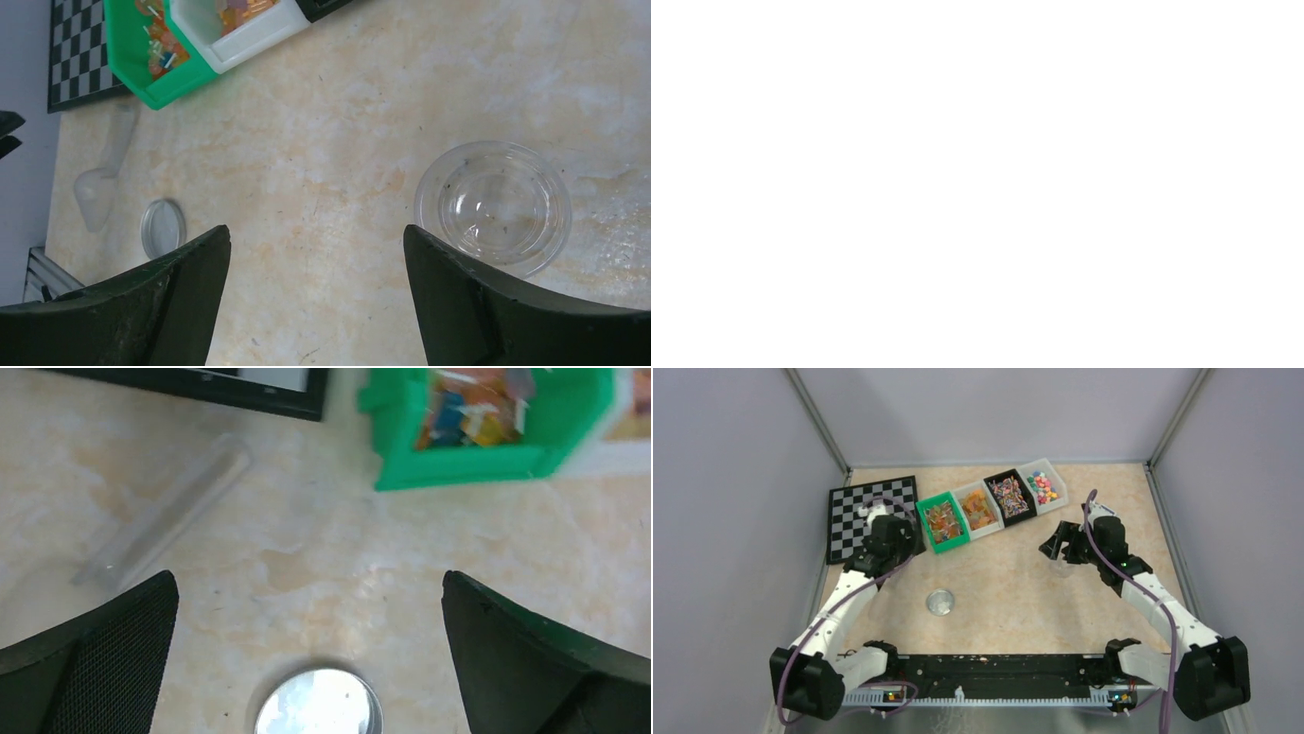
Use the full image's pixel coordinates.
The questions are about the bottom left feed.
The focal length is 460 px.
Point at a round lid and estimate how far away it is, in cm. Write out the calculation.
Location: (317, 723)
Edge pixels: (256, 722), (381, 722)
Size in the image = 381 - 256 = 125 px
Physical size ~ 8.5 cm
Depth = focal length * physical size / size in the image = 460 * 8.5 / 125 = 31.3 cm
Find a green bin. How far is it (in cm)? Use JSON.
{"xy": [394, 387], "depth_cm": 23.7}
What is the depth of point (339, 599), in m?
0.301
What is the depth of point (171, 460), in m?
0.271
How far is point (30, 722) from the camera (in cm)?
7.0
